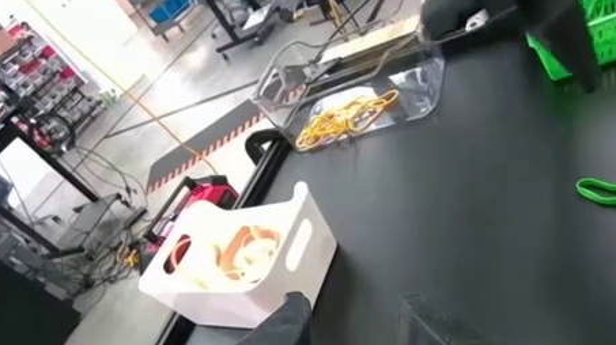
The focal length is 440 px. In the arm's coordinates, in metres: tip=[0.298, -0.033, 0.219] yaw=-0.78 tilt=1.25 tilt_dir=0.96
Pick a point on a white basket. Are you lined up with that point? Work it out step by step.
White basket: at (231, 306)
Going straight down, the gripper lands: below the image
Error right in the image ~ -0.195 m
Error up in the image ~ 0.208 m
Image right, in the arm's axes = (cos(yaw), sin(yaw)) = (cos(-0.78), sin(-0.78)) = (0.711, -0.703)
Image up, in the arm's axes = (-sin(yaw), cos(yaw)) = (0.703, 0.711)
Move = error right * image right + error up * image up = -0.195 * (0.711, -0.703) + 0.208 * (0.703, 0.711) = (0.008, 0.285) m
New position = tip + move = (0.298, -0.033) + (0.008, 0.285) = (0.306, 0.252) m
Length of the move = sqrt(0.008**2 + 0.285**2) = 0.285 m
Lined up (within 0.02 m)? 0.285 >= 0.02, so no
